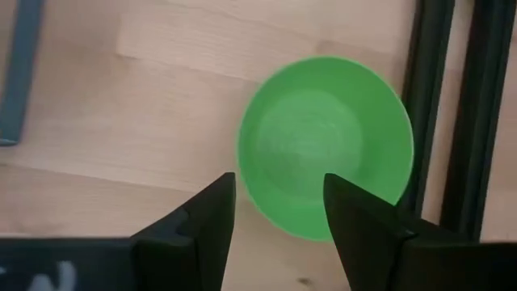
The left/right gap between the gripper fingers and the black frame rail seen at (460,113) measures seventeen centimetres to the right.
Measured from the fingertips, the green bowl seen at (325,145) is eleven centimetres away.
